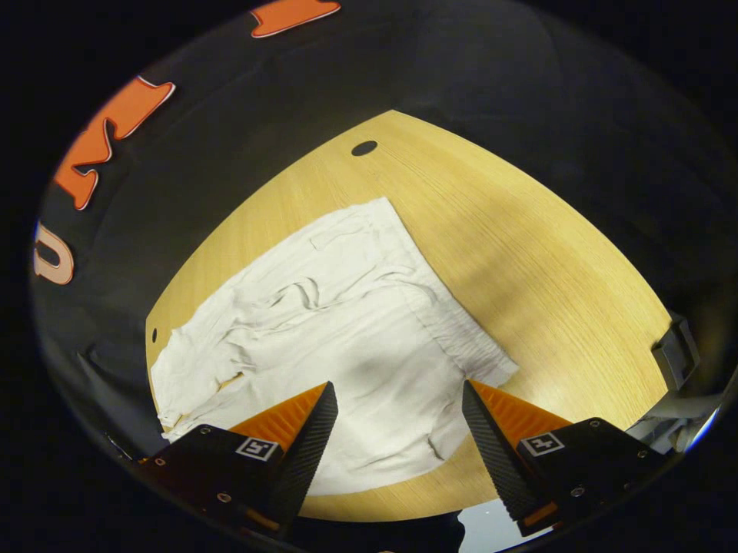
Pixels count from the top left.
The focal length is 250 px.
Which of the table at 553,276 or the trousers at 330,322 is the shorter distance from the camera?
the table
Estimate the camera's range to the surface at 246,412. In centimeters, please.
26.6cm
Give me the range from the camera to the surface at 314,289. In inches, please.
12.2in
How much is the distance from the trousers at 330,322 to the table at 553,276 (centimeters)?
25.3cm
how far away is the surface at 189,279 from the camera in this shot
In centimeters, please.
50.9cm
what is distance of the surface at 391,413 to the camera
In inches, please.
7.9in
